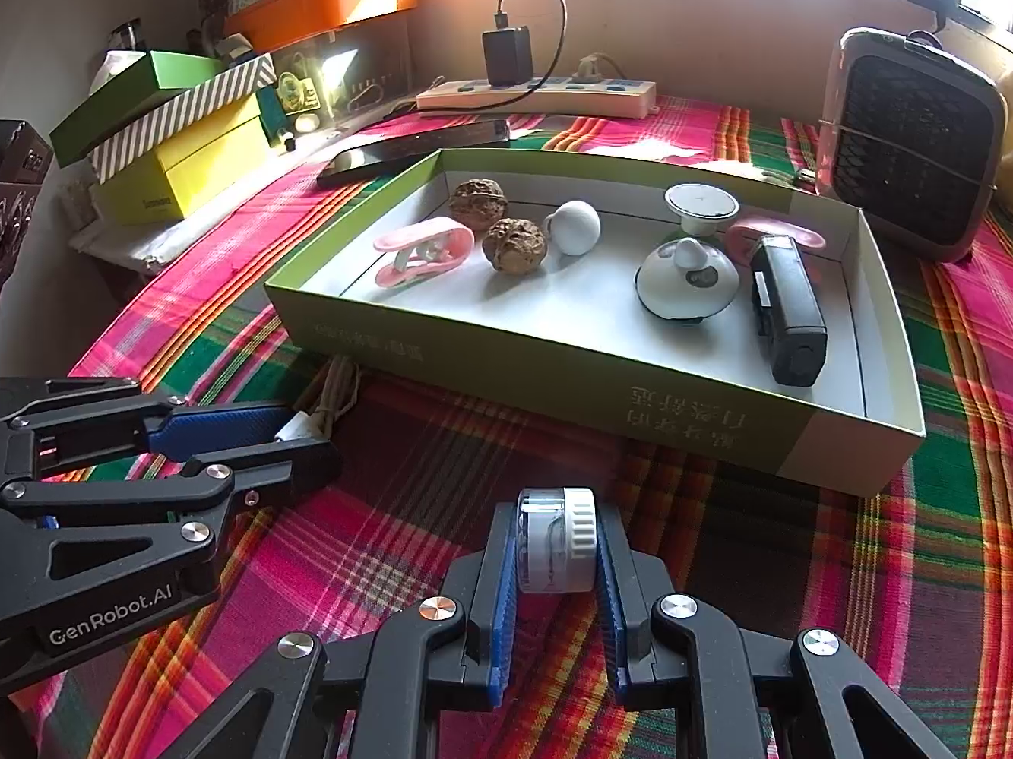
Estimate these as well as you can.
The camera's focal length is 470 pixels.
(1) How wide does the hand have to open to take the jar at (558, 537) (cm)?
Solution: Side to side, the width of the jar at (558, 537) is about 2 centimetres.
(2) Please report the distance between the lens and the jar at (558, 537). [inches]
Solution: The jar at (558, 537) appears at a camera distance of 4 inches.
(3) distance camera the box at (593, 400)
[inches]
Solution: The box at (593, 400) lies at roughly 5 inches from the camera.
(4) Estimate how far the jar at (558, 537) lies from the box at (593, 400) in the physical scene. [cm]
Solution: Measured point to point, the box at (593, 400) and the jar at (558, 537) are 5 centimetres apart.
